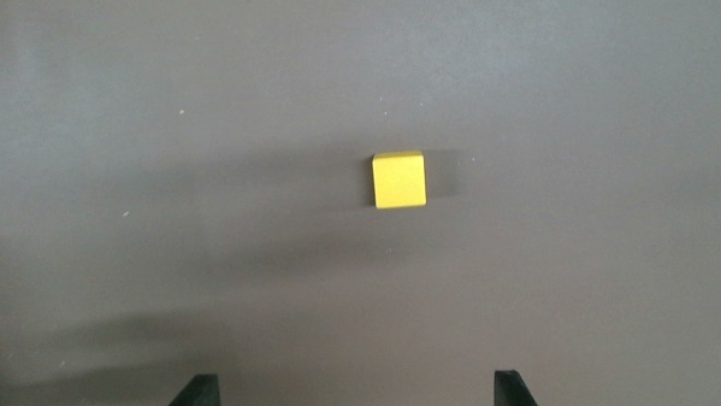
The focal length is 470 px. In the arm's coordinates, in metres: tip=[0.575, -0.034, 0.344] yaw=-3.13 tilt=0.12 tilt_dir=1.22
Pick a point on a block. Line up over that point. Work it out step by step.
Block: pixel (399, 180)
Spot straight below the gripper: (387, 199)
Gap right in the picture: about 0.012 m
Gap up in the picture: about 0.020 m
Picture right, in the arm's axes = (cos(yaw), sin(yaw)) = (cos(-3.13), sin(-3.13)) = (-1.000, -0.012)
Picture up, in the arm's axes = (-sin(yaw), cos(yaw)) = (0.012, -1.000)
Move = gap right * picture right + gap up * picture up = 0.012 * (-1.000, -0.012) + 0.020 * (0.012, -1.000) = (-0.012, -0.020) m
Goal = tip + move = (0.575, -0.034) + (-0.012, -0.020) = (0.563, -0.054) m
Length of the move = sqrt((-0.012)^2 + (-0.020)^2) = 0.023 m
Already lined up (within 0.02 m)? 0.023 >= 0.02, so no
